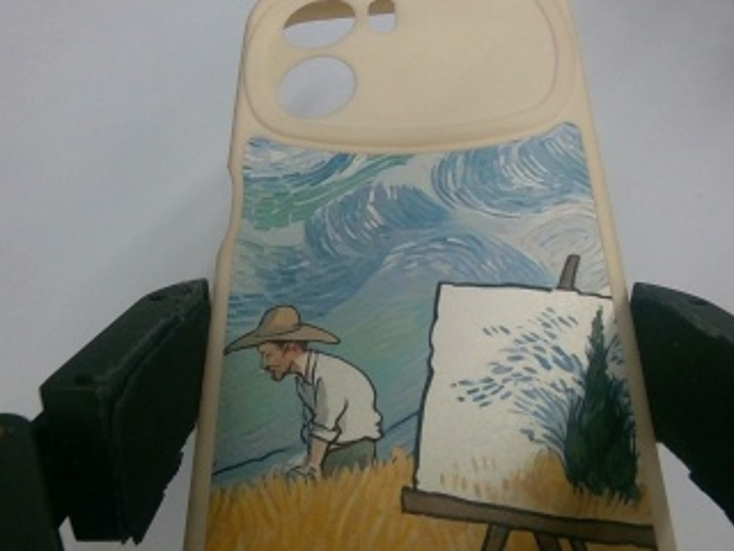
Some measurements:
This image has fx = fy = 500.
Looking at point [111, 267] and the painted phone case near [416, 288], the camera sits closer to the painted phone case near [416, 288].
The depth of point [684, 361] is 7.5 cm.
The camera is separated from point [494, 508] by 7.2 cm.
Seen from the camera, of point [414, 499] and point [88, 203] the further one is point [88, 203].
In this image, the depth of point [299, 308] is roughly 8.5 cm.
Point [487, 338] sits 8.2 cm from the camera.
